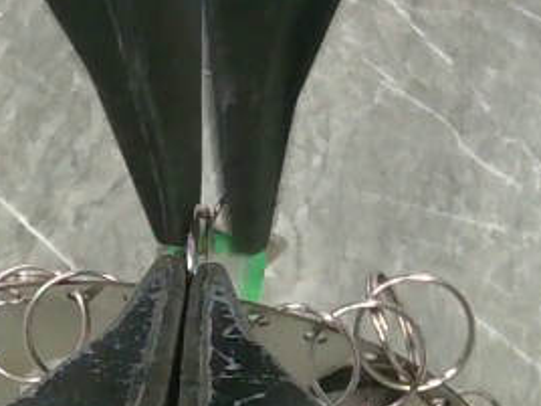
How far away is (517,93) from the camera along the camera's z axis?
0.558 metres

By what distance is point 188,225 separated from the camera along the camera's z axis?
0.153 metres

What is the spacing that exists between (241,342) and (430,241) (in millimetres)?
394

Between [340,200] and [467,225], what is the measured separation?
0.237ft

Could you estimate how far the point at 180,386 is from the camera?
9.2 cm

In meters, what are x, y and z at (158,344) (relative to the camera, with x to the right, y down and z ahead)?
(-0.013, 0.017, 0.103)

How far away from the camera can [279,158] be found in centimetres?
13.7

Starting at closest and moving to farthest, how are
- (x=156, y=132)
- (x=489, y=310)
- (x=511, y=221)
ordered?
(x=156, y=132) → (x=489, y=310) → (x=511, y=221)

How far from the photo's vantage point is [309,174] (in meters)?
0.510

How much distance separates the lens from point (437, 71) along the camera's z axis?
1.856 feet

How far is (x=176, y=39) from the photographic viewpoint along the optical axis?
13.7cm

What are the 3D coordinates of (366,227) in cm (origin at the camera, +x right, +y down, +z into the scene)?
(5.3, 1.3, 49.0)

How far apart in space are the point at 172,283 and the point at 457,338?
34.6cm

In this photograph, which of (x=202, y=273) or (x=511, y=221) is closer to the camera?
(x=202, y=273)

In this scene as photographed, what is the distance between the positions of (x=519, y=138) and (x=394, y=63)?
9.3 cm

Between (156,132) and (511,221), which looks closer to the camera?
(156,132)

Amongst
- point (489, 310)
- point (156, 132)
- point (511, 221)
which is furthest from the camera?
point (511, 221)

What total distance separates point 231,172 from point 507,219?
389 mm

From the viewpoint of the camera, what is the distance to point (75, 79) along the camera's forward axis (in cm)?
54.7

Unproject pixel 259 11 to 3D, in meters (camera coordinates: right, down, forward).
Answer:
(-0.002, -0.025, 0.115)

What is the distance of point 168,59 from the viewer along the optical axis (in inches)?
5.29

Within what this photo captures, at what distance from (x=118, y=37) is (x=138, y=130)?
1.7 centimetres
